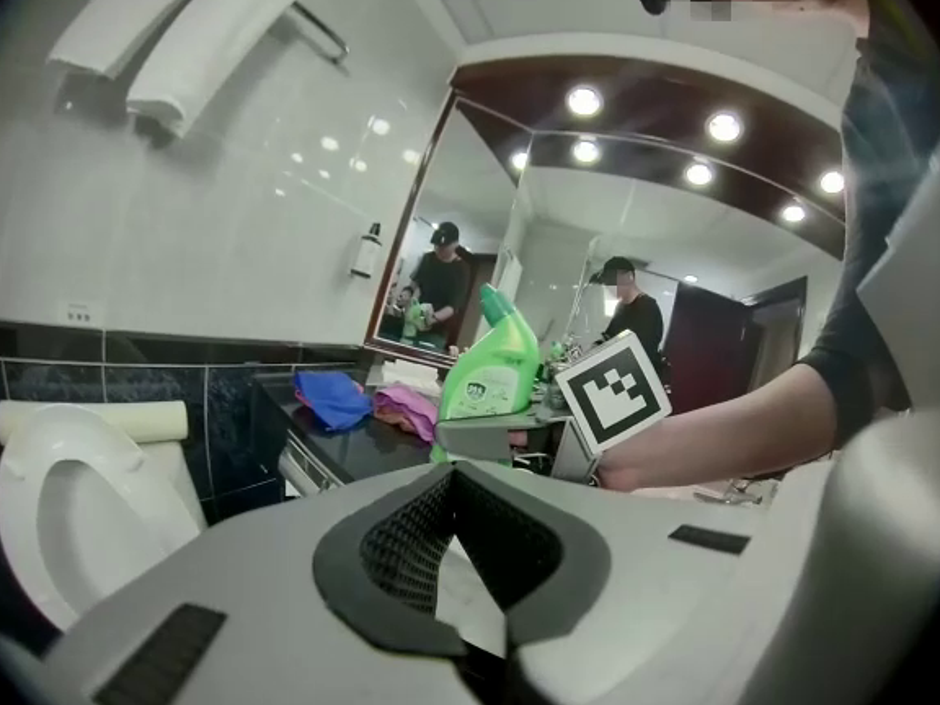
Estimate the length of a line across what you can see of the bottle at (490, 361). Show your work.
Physical span ≈ 6.7 cm
Endpoints: (466, 352), (534, 379)
Span in pixels = √((534 − 466)² + (379 − 352)²) = 73 px
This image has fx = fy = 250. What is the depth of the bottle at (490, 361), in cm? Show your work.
Depth = focal length × physical span ÷ span in pixels = 250 × 6.7 ÷ 73 = 22.9 cm
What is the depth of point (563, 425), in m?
0.161
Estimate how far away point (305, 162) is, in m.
0.471
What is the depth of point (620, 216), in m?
1.513
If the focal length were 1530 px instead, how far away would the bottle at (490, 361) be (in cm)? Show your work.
Depth = focal length × physical span ÷ span in pixels = 1530 × 6.7 ÷ 73 = 140.4 cm
